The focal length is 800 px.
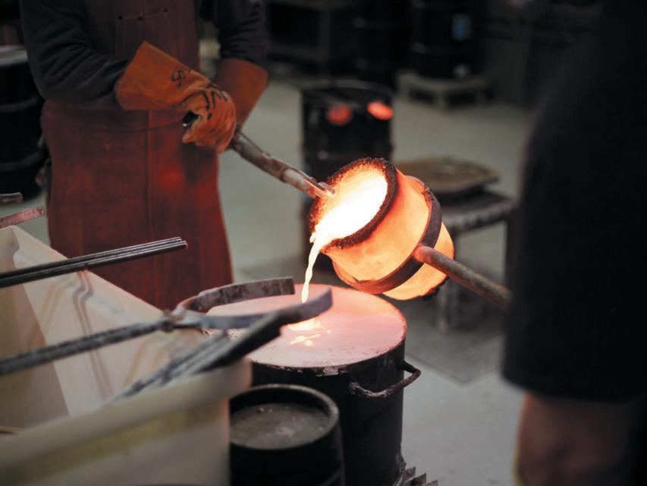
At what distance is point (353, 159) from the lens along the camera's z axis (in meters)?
3.85

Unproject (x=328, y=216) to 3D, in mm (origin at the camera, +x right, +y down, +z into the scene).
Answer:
(12, -60, 1837)

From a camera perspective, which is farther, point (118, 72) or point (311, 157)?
point (311, 157)

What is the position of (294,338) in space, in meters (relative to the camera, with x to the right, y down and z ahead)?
(-0.06, 0.21, 1.77)

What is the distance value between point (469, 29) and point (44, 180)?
5895 mm

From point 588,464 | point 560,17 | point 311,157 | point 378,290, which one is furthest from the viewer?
point 560,17

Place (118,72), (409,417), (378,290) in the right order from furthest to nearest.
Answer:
(409,417) > (118,72) > (378,290)

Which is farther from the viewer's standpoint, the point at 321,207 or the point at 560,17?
the point at 560,17

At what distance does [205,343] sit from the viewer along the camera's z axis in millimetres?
1243

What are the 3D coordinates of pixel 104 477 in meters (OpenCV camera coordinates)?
(-0.31, 0.33, 1.13)

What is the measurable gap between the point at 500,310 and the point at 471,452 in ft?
4.16

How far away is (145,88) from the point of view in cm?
221

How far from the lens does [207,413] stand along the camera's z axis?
3.93ft

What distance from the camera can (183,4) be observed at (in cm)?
244

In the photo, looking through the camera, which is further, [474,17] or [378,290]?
[474,17]

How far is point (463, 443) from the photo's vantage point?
302 cm

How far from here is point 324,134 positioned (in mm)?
3939

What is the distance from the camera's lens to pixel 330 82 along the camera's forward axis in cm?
439

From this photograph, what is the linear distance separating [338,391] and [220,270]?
1197mm

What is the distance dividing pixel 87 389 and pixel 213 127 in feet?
3.18

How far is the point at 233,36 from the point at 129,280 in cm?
88

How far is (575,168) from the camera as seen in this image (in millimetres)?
979

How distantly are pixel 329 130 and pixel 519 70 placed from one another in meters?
4.68
